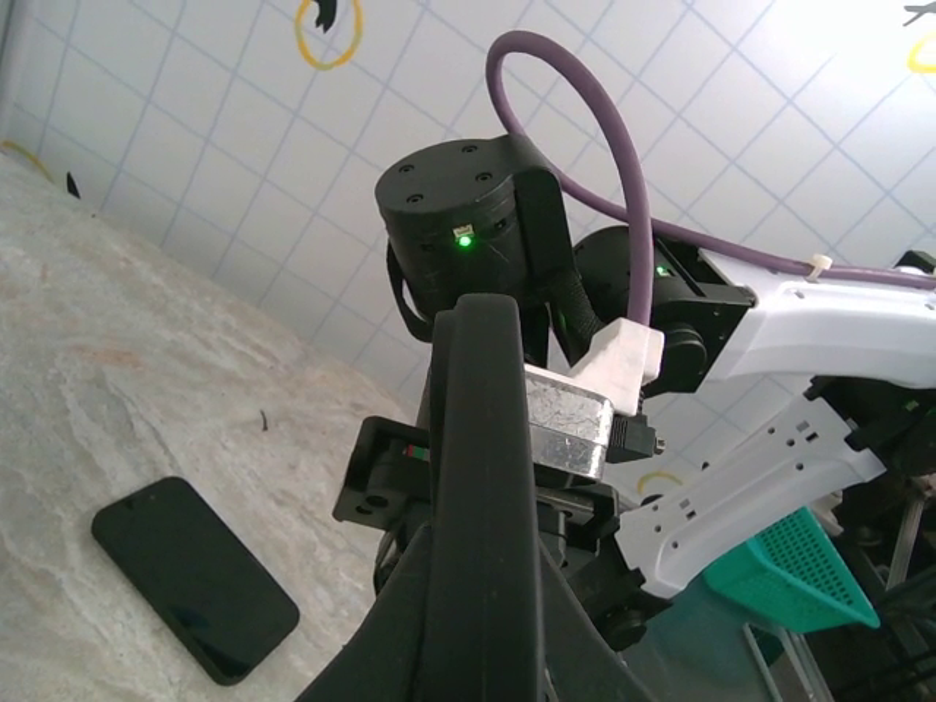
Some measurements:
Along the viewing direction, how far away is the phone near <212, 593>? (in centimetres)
approximately 39.4 centimetres
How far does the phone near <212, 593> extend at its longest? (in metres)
approximately 0.147 metres
